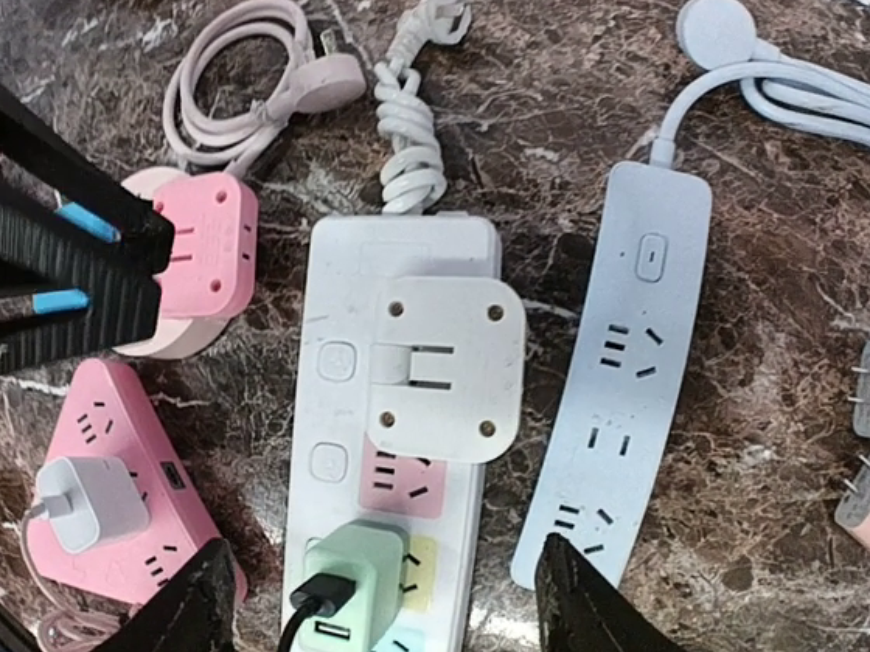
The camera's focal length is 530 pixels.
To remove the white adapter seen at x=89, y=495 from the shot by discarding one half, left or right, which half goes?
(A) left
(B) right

A

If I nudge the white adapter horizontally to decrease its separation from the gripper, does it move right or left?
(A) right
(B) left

A

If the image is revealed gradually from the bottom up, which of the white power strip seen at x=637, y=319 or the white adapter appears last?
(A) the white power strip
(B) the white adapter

A

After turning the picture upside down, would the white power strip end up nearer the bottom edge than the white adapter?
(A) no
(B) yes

B

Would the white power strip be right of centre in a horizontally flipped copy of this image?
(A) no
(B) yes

A

